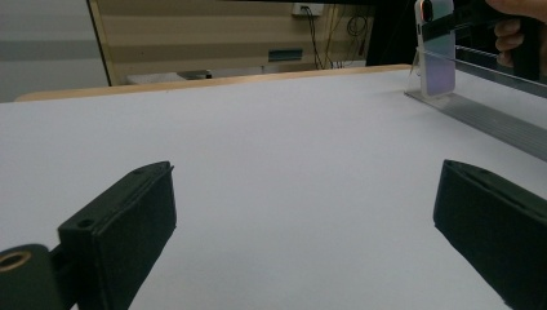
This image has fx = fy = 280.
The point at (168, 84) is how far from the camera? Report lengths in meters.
0.48
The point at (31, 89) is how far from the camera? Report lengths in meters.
1.17
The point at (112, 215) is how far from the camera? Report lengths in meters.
0.06
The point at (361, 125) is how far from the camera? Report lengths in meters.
0.35
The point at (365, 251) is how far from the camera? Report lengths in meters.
0.19
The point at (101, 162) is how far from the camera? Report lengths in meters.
0.25
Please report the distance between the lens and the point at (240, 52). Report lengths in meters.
1.48
